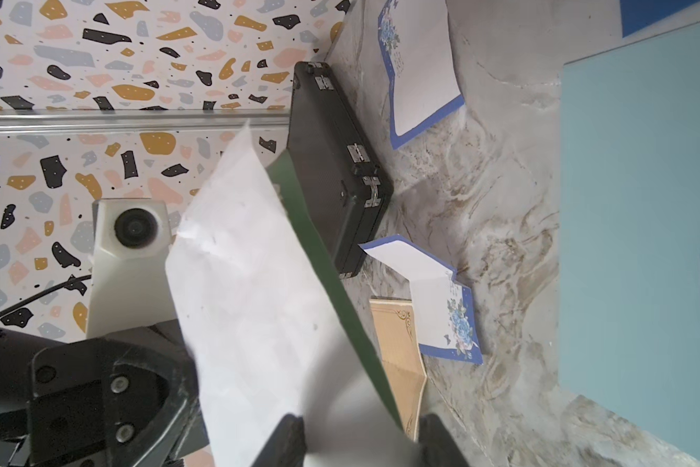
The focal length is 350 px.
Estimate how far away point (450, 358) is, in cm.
39.0
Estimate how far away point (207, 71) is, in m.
0.63
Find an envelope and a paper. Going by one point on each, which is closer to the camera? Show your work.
Envelope: pixel (695, 282), depth: about 19.2 cm
Paper: pixel (426, 96), depth: about 37.6 cm
Depths: 19.2 < 37.6
Closer to the camera: envelope
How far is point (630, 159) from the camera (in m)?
0.21
